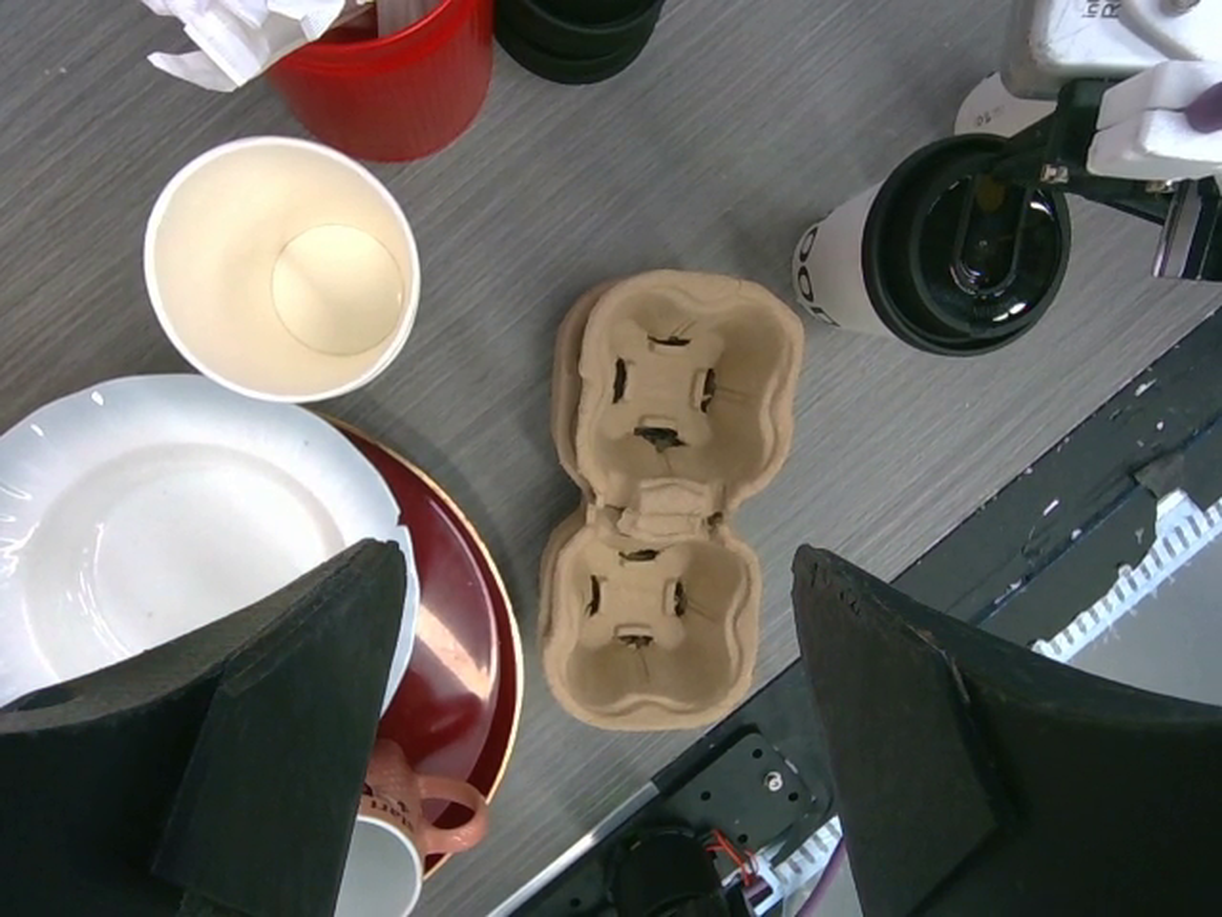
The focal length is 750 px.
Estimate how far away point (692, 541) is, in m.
0.377
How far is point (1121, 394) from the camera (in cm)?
46.2
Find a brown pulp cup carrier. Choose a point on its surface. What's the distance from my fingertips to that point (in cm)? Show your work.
Where the fingertips would meet: at (595, 554), depth ≈ 14.9 cm
Brown pulp cup carrier: at (676, 363), depth ≈ 37.0 cm
Forward = object depth - fingertip depth = 37.0 - 14.9 = 22.1 cm
Right of the fingertips ≈ 3.5 cm
Down from the fingertips ≈ -6.7 cm
Distance = √(forward² + right² + down²) = √(22.1² + 3.5² + (-6.7)²) = 23.4 cm
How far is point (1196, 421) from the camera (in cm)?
47.4
